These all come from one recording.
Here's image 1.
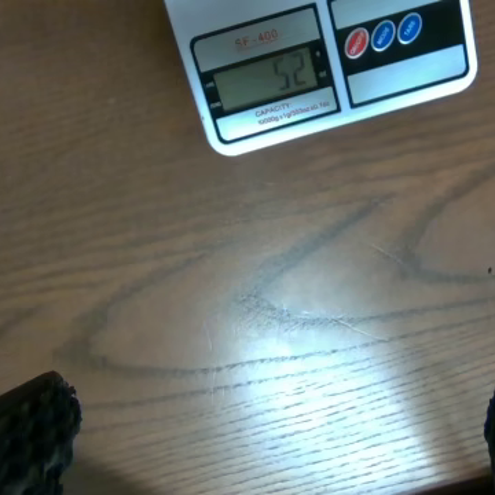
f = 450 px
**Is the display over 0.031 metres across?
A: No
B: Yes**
A

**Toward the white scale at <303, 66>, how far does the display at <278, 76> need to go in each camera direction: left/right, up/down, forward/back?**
0.013 metres to the right / 0.005 metres up / 0.000 metres back

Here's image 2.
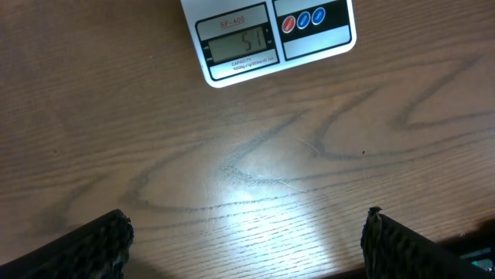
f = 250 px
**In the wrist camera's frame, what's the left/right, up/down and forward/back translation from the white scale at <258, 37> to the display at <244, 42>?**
0.013 metres to the left / 0.005 metres down / 0.000 metres forward

